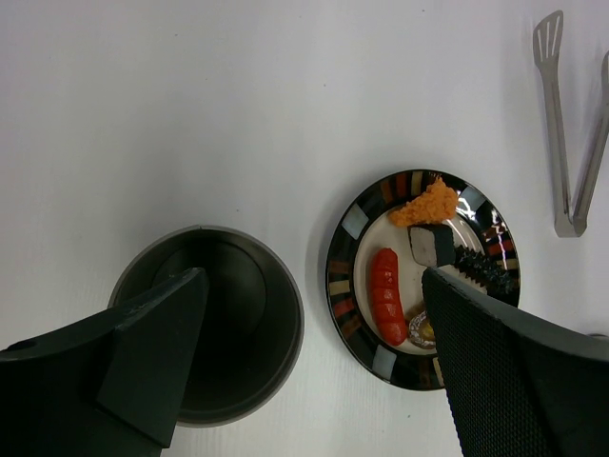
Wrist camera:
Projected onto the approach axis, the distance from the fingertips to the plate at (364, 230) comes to 15.8 centimetres.
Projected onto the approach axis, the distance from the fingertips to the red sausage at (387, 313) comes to 8.6 centimetres.
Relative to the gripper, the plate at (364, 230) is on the right.
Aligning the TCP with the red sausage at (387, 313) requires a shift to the right.
